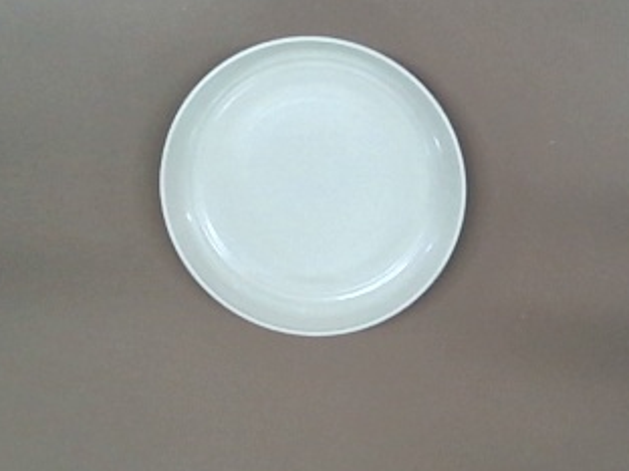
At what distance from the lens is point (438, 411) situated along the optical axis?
0.561m

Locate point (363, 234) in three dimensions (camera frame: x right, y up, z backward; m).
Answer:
(0.034, 0.001, -0.530)

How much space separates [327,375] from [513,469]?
154 millimetres

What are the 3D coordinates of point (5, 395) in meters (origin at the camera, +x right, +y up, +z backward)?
(-0.230, -0.119, -0.601)

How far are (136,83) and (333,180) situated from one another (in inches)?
5.75

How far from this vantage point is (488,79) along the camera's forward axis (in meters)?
0.498

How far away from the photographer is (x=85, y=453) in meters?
0.606

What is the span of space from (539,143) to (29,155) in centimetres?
34.6

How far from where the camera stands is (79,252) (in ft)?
1.848

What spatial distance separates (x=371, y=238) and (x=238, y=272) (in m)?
0.095

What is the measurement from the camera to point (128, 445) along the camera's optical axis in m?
0.599

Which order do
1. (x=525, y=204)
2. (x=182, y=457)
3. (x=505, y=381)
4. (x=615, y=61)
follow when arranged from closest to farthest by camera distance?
(x=615, y=61)
(x=525, y=204)
(x=505, y=381)
(x=182, y=457)

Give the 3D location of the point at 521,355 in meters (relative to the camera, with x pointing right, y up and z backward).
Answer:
(0.146, -0.085, -0.542)

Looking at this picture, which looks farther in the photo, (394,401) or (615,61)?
(394,401)

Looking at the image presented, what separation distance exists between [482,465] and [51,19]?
432 millimetres

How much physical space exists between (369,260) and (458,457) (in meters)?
0.165

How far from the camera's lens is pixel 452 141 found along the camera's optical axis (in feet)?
1.598

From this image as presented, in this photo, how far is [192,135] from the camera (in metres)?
0.515

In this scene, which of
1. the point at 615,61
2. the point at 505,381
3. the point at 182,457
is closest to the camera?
the point at 615,61

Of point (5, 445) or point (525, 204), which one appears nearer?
point (525, 204)

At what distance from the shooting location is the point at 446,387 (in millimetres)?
555

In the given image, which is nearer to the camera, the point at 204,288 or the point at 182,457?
the point at 204,288

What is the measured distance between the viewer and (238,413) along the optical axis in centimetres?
58.1
